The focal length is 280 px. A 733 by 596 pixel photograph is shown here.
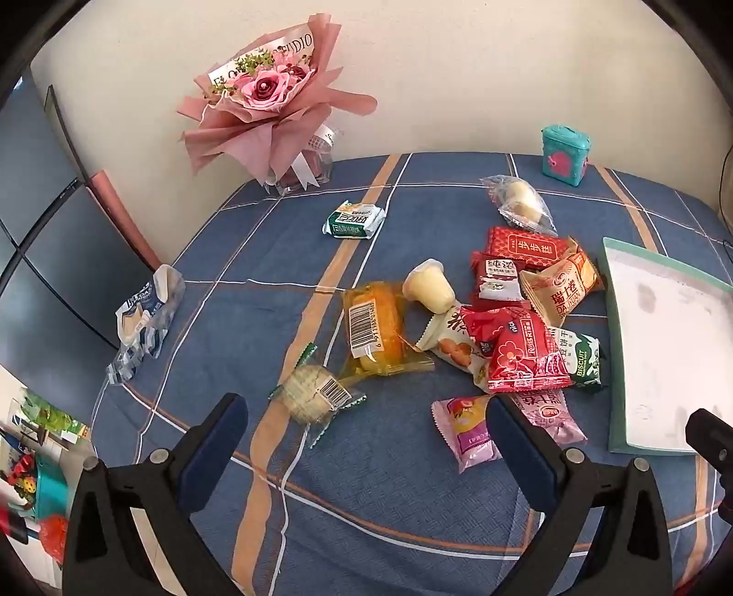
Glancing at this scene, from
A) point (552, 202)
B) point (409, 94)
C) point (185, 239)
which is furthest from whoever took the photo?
point (185, 239)

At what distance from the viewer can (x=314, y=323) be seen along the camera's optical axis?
29.2 centimetres

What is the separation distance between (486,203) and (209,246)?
490 millimetres

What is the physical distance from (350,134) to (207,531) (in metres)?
0.710

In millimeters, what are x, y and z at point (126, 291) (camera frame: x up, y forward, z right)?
(108, 953, -1103)

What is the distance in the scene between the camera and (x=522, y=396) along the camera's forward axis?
0.167m

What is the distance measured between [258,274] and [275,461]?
9.92 inches

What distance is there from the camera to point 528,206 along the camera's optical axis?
10.57 inches

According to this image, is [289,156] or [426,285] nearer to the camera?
[426,285]

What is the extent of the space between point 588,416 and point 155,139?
1.252 meters

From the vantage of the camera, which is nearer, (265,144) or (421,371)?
(421,371)

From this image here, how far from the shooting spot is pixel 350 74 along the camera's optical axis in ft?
1.370

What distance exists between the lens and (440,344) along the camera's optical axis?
0.732 feet

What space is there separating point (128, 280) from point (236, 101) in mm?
1151

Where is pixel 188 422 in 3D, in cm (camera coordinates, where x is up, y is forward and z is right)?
(-11.9, 25.5, -19.8)

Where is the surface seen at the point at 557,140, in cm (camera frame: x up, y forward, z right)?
(27.0, 29.8, 29.8)

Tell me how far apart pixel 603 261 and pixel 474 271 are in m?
0.155

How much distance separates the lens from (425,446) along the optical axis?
0.636 feet

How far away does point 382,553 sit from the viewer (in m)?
0.148

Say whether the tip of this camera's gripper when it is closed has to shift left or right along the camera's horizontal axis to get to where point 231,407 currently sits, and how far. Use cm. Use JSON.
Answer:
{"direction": "left", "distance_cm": 4.7}

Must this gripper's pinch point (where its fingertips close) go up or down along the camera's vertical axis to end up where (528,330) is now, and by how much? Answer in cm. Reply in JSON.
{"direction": "up", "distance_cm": 2.4}

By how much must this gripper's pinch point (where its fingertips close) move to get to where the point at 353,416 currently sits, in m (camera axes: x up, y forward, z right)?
(-0.049, 0.093, -0.010)

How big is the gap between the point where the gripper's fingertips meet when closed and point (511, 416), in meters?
0.070

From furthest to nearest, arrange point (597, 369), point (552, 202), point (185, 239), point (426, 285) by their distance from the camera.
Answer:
point (185, 239) → point (552, 202) → point (426, 285) → point (597, 369)

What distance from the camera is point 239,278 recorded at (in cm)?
38.0

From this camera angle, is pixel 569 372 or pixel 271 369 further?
pixel 271 369

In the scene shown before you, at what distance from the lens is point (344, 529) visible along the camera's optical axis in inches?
6.52
